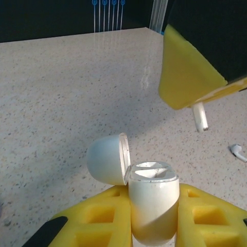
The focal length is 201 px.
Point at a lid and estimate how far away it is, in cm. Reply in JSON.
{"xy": [108, 158], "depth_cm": 7.7}
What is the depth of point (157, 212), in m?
0.073
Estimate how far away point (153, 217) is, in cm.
7.3
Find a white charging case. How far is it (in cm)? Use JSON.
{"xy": [150, 198], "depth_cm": 7.2}
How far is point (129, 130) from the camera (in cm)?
32.0
